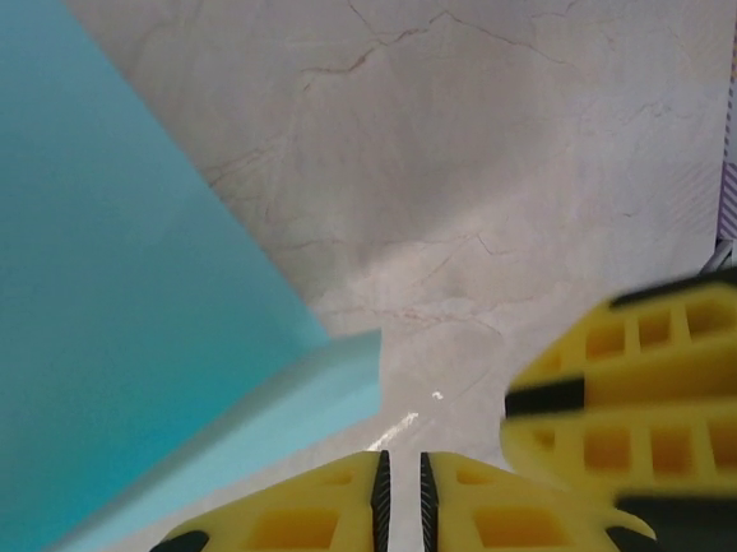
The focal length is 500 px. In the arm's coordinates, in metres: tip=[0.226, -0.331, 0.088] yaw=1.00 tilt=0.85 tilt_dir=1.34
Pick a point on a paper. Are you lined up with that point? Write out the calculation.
Paper: at (116, 311)
Where the gripper would land if it went straight down: (219, 379)
Error right in the image ≈ -0.024 m
Error up in the image ≈ 0.024 m
Image right, in the arm's axes = (cos(yaw), sin(yaw)) = (cos(1.00), sin(1.00)) = (0.540, 0.841)
Image up, in the arm's axes = (-sin(yaw), cos(yaw)) = (-0.841, 0.540)
Move = error right × image right + error up × image up = -0.024 × (0.540, 0.841) + 0.024 × (-0.841, 0.540) = (-0.033, -0.007) m
Target = tip + move = (0.226, -0.331) + (-0.033, -0.007) = (0.193, -0.338) m
Distance to move = √((-0.033)² + (-0.007)²) = 0.034 m
Lined up (within 0.02 m)? 0.034 ≥ 0.02, so no
